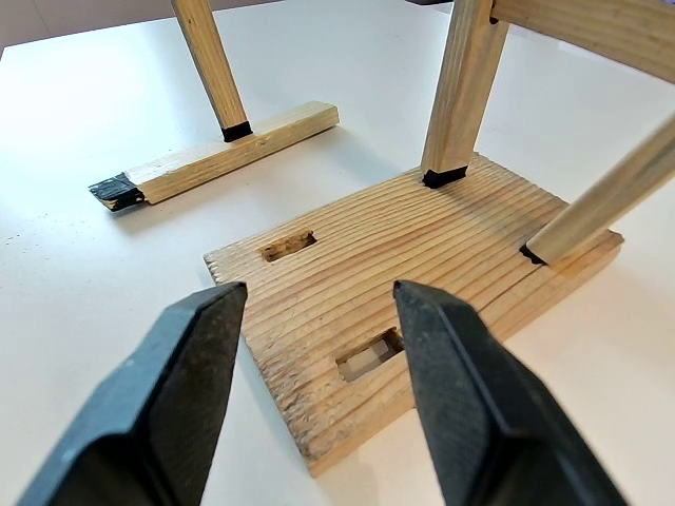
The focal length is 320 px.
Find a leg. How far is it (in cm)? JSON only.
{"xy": [475, 44], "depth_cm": 18.1}
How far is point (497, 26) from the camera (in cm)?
17.9
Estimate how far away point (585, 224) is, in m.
0.16
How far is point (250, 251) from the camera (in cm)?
19.6
